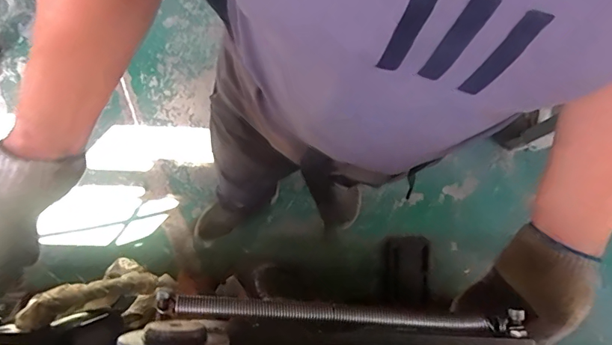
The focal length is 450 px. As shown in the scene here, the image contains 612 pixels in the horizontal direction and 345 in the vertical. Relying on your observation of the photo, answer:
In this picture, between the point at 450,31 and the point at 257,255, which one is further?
the point at 257,255

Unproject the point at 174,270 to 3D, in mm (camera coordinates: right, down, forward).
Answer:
(-430, 322, 1450)

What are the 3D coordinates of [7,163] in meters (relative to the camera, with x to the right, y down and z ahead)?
(-0.249, -0.007, 0.371)

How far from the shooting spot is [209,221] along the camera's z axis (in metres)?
1.43

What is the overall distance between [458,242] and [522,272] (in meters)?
0.96

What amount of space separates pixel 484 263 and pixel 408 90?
3.912ft

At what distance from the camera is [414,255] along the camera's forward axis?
1.39 metres

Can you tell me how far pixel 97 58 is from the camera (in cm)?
40.2

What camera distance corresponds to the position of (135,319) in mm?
716

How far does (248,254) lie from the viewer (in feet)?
4.58

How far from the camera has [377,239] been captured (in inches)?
55.85

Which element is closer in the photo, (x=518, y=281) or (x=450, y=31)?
(x=450, y=31)

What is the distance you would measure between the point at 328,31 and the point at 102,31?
0.779 feet

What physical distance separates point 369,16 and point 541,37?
0.09m

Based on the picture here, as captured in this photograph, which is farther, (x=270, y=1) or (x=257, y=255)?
(x=257, y=255)

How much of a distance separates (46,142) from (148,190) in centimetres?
112.7

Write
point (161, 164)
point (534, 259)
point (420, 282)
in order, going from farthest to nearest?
1. point (161, 164)
2. point (420, 282)
3. point (534, 259)

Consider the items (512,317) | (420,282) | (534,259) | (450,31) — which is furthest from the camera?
(420,282)

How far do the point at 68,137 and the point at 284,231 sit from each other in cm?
104.2

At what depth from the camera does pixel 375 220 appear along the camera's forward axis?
143.7 centimetres

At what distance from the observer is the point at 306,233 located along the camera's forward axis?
1.41 metres

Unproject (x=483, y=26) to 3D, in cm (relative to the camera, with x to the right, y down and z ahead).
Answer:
(9.3, -7.6, 23.6)

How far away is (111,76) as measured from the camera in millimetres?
421
